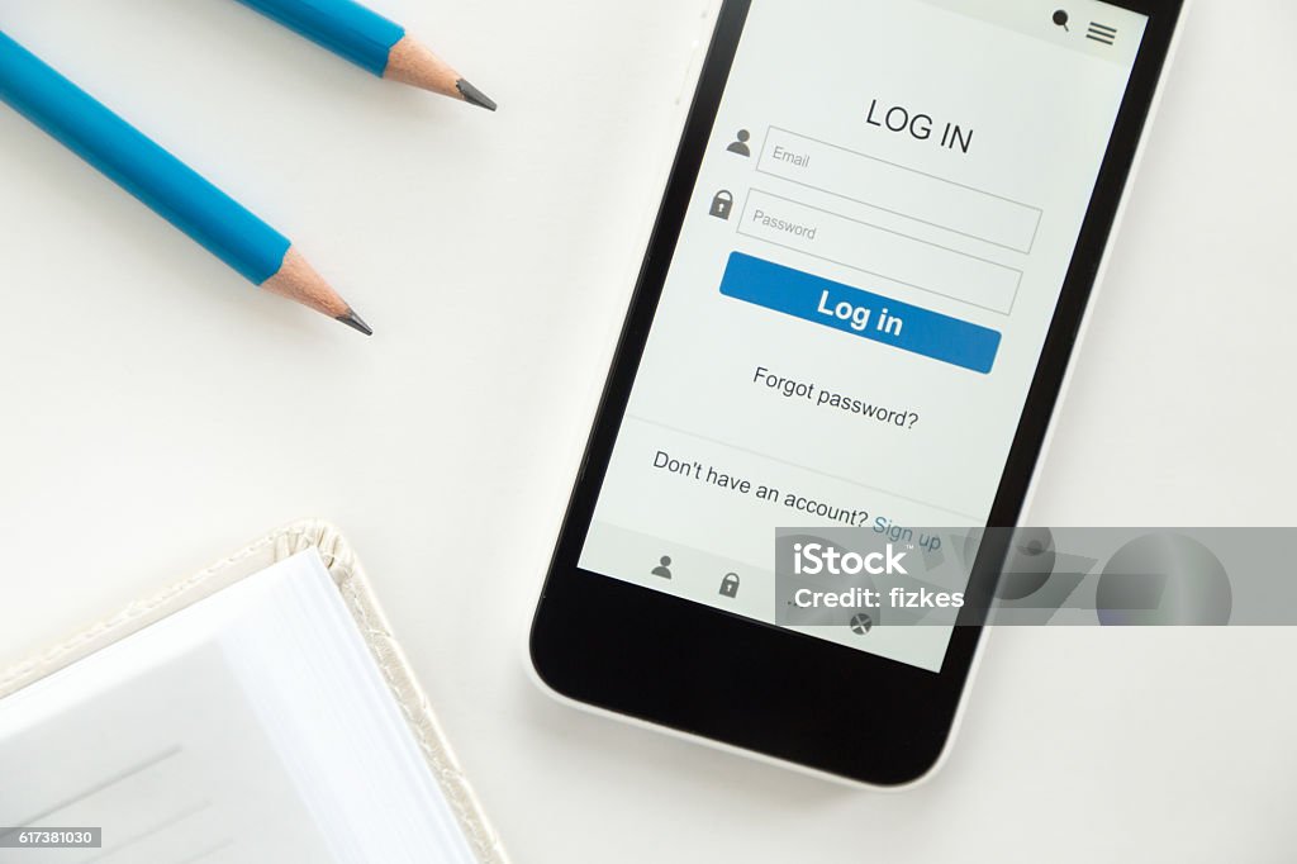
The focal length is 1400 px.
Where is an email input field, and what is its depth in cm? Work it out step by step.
Pixel: (901, 191)
Edge pixels: (763, 147), (1035, 232)
Size in the image = √((1035 - 763)² + (232 - 147)²) = 285 px
True size ≈ 4.1 cm
Distance from the camera = focal length · true size / size in the image = 1400 · 4.1 / 285 = 20.1 cm
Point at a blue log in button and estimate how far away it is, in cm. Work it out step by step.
Pixel: (861, 312)
Edge pixels: (726, 273), (993, 354)
Size in the image = √((993 - 726)² + (354 - 273)²) = 279 px
True size ≈ 4.1 cm
Distance from the camera = focal length · true size / size in the image = 1400 · 4.1 / 279 = 20.6 cm
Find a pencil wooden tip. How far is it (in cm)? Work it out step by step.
Pixel: (312, 290)
Edge pixels: (279, 267), (373, 332)
Size in the image = √((373 - 279)² + (332 - 267)²) = 114 px
True size ≈ 1.6 cm
Distance from the camera = focal length · true size / size in the image = 1400 · 1.6 / 114 = 19.6 cm
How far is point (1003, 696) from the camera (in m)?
0.214
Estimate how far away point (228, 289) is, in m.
0.202
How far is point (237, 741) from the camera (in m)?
0.185
